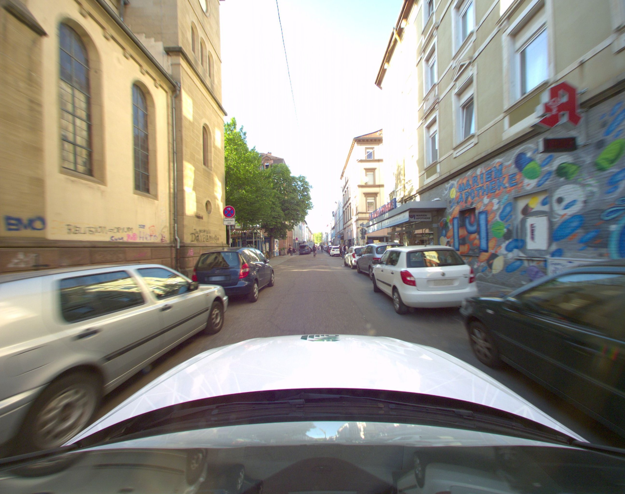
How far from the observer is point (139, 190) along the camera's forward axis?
933 centimetres

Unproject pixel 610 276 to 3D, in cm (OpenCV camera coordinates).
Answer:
(226, 23, 180)

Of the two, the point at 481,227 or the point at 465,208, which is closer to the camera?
the point at 481,227

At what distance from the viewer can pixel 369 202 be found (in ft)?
117

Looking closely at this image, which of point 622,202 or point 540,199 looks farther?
point 540,199

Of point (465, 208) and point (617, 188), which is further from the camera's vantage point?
point (465, 208)

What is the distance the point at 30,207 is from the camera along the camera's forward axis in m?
5.11

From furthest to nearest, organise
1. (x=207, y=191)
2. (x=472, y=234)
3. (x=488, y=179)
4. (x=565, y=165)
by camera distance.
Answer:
(x=207, y=191) > (x=472, y=234) > (x=488, y=179) > (x=565, y=165)

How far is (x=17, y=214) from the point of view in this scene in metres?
4.89

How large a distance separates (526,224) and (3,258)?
12.2 meters

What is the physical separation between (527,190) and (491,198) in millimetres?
1357

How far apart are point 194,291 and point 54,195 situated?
559 cm

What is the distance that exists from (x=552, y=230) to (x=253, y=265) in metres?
7.75

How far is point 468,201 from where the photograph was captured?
8858 millimetres

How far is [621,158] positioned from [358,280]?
7.59 metres

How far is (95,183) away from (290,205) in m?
21.3

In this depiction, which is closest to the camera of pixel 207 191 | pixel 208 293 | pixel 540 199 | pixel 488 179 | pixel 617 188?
pixel 208 293

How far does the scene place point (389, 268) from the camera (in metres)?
5.75

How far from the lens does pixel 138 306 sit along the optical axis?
2661 millimetres

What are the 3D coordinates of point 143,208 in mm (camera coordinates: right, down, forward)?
(-6741, -1434, 9100)

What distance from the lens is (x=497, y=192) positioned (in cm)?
740

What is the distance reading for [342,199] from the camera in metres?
53.0

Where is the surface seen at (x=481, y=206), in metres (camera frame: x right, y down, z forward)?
(5.73, -1.33, 8.15)
